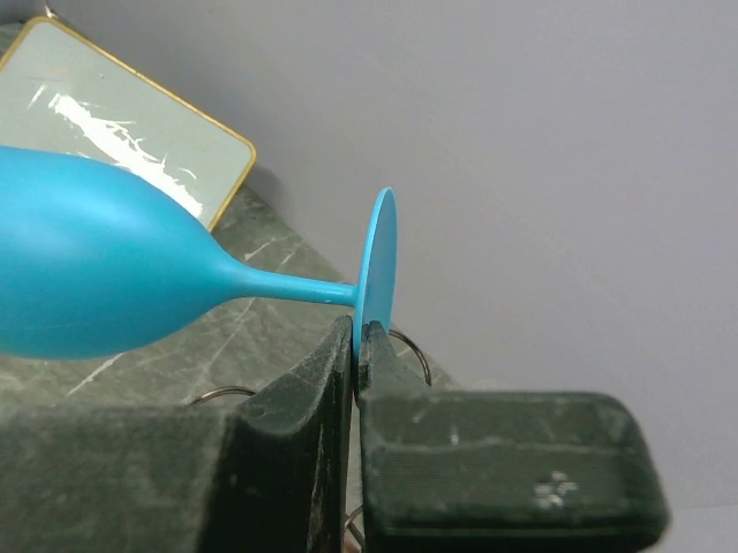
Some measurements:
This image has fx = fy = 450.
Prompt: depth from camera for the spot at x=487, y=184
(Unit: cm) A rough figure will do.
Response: 50 centimetres

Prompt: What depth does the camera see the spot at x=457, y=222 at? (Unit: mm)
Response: 548 millimetres

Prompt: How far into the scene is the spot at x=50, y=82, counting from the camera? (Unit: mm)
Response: 534 millimetres

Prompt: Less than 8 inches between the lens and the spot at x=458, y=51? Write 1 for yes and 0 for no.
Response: 0

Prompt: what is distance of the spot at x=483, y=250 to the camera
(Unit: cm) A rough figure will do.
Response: 55 centimetres

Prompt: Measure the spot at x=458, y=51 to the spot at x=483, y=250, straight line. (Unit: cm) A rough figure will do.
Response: 23 centimetres

